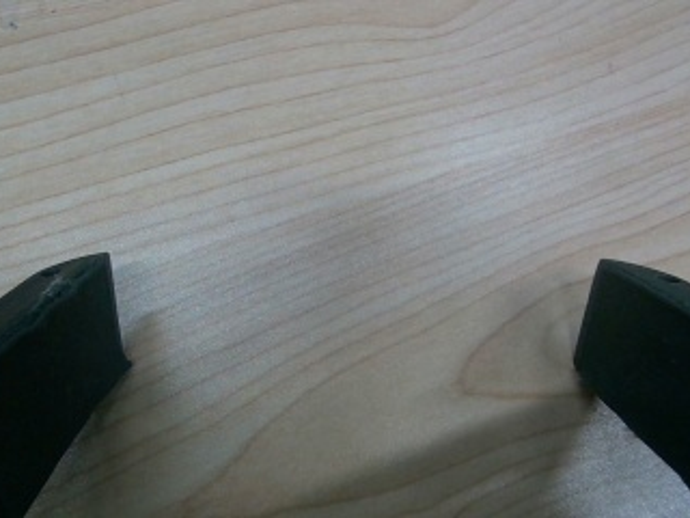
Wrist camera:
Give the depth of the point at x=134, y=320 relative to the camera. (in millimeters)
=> 96 mm
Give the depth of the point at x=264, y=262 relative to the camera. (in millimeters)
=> 104 mm
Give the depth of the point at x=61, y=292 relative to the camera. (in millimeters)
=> 66 mm
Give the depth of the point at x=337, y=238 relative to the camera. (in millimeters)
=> 108 mm
